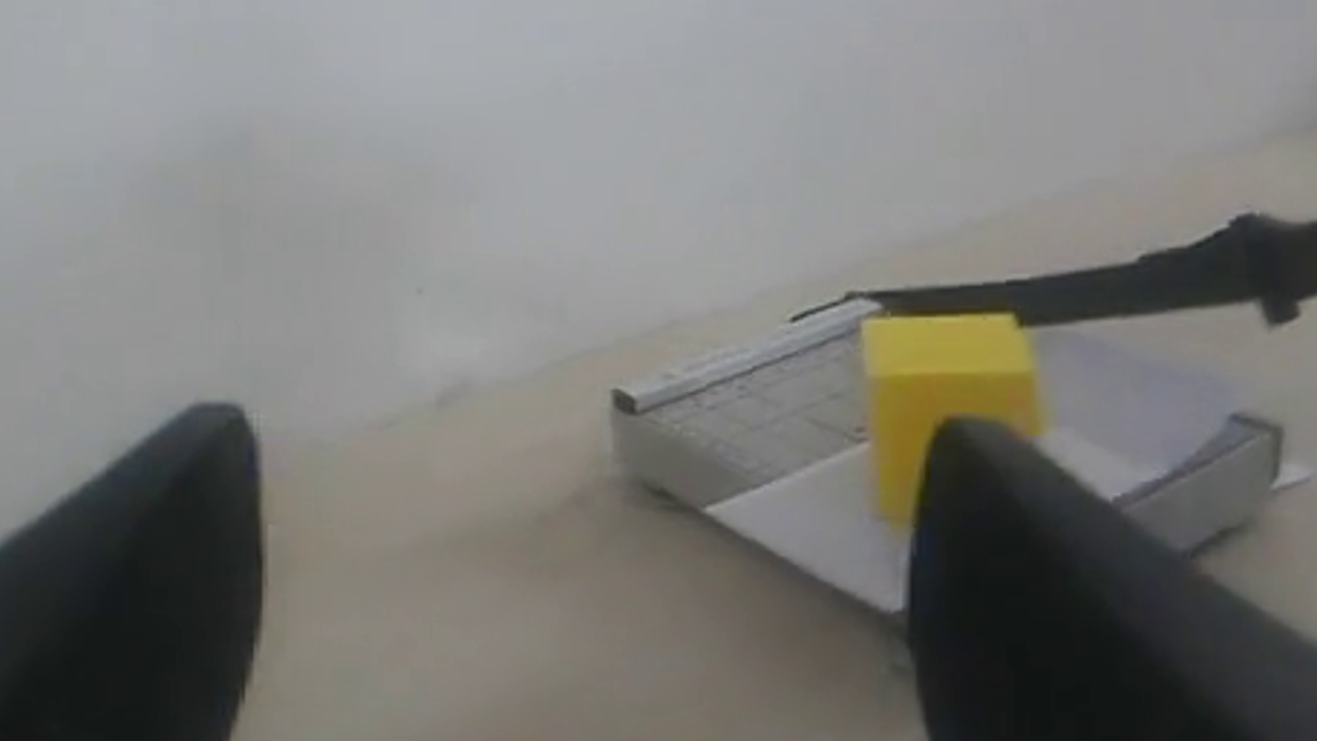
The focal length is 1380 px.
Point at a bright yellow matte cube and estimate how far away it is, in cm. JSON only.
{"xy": [932, 367], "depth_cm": 52.1}
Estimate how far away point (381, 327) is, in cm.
74.8
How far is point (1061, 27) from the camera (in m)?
0.993
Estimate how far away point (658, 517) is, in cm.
63.0
